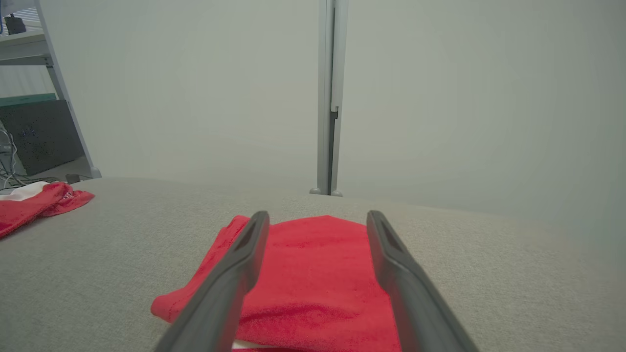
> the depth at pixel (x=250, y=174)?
Approximately 83.7 cm
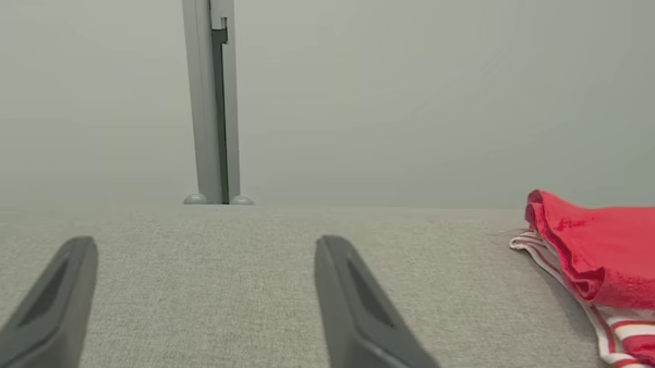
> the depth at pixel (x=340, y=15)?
Approximately 71.0 cm
